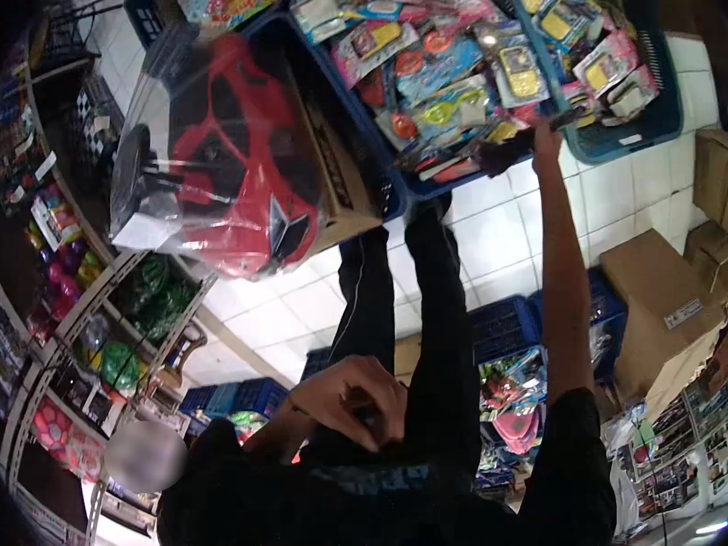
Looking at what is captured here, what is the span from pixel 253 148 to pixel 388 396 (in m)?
0.39

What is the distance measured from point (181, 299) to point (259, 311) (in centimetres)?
54.2

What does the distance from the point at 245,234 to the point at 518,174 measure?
3.258 ft

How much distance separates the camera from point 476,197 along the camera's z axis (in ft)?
3.16

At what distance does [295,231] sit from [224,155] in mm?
171

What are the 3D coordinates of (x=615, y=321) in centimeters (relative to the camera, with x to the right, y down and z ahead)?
(128.0, 25.3, 97.5)

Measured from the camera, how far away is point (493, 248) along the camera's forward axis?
1093 mm

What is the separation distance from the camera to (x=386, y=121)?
22.28 inches

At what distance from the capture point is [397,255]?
1270 mm

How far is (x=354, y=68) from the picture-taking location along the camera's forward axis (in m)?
0.46

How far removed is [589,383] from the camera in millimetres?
217

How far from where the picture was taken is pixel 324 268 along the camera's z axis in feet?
4.30

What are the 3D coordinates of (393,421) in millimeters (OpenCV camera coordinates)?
(21, 112, 189)

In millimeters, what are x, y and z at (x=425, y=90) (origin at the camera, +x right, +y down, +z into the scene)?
(122, -372, 470)

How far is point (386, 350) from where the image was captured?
59.2 centimetres

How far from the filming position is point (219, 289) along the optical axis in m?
1.64
